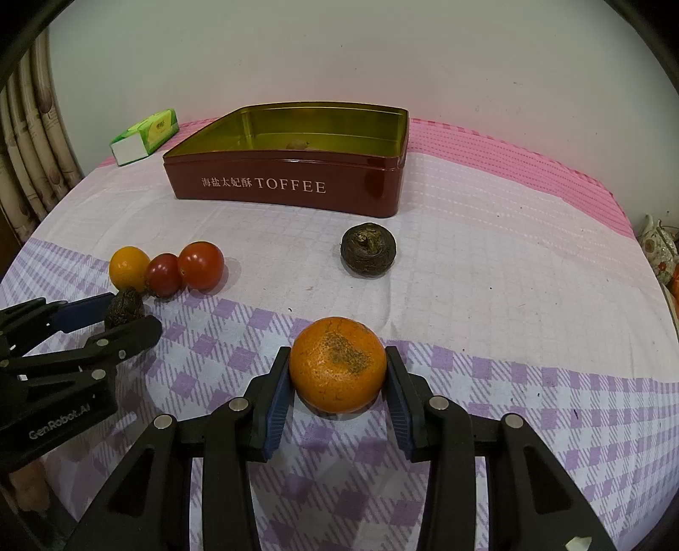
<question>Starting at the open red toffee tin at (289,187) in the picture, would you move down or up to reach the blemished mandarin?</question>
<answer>down</answer>
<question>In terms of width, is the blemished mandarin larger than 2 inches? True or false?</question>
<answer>false</answer>
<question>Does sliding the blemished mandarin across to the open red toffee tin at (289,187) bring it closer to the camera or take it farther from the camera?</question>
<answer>farther</answer>
